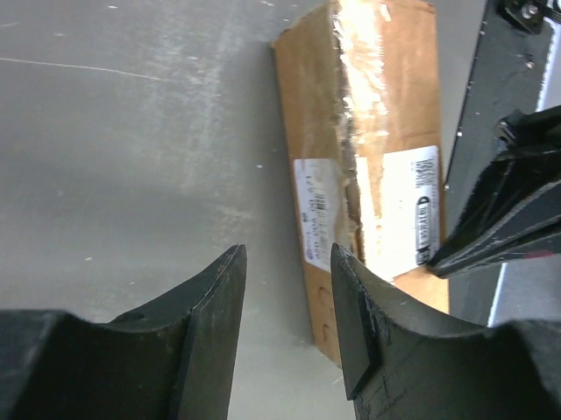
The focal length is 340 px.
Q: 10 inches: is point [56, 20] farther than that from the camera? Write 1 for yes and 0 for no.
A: 0
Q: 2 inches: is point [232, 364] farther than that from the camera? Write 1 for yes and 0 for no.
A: 1
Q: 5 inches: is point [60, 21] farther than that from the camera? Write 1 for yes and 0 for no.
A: 1
